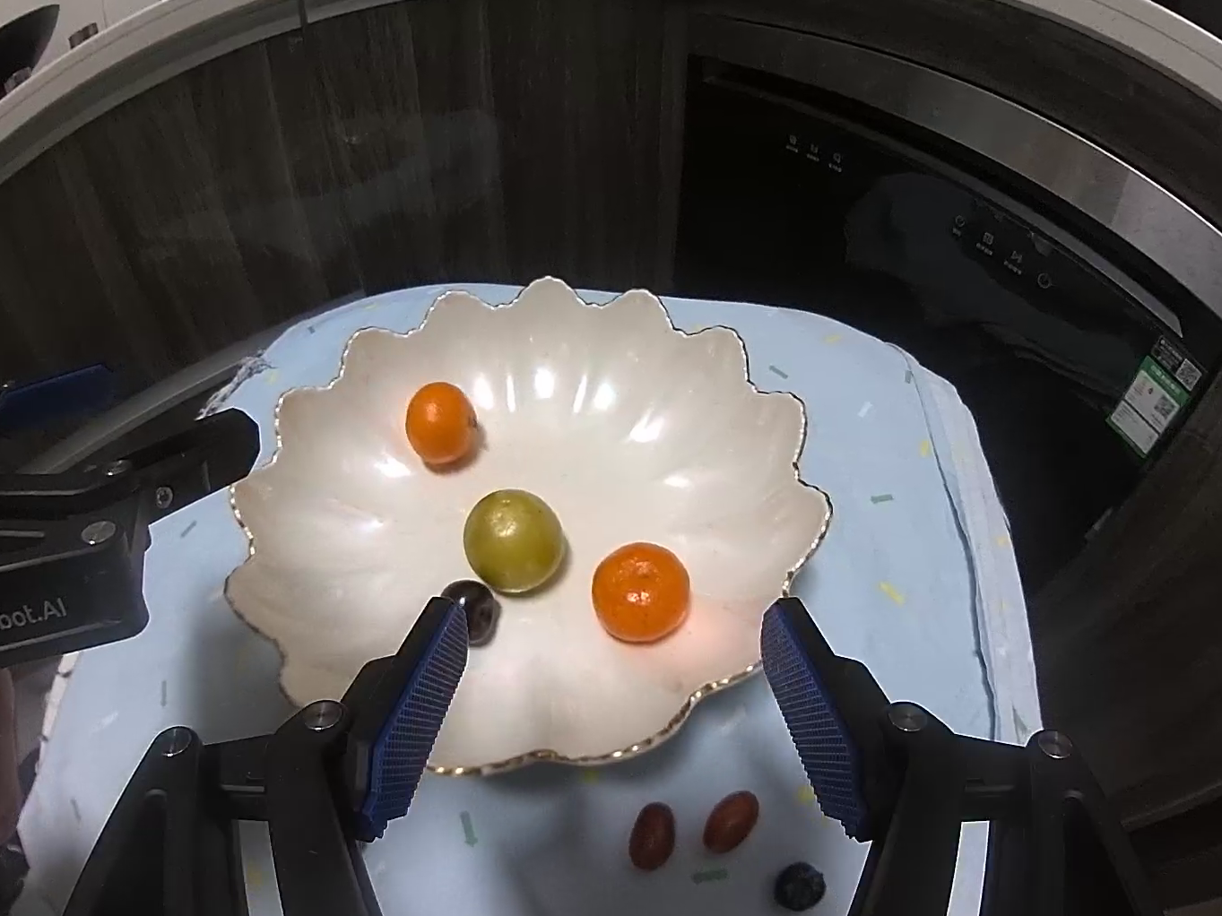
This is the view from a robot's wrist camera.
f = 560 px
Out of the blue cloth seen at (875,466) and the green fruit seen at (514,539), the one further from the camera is the blue cloth.
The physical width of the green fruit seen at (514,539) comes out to 50 mm.
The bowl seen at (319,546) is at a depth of 262 mm.
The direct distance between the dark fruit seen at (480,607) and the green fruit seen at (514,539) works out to 35 mm.
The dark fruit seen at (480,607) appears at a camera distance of 239 mm.
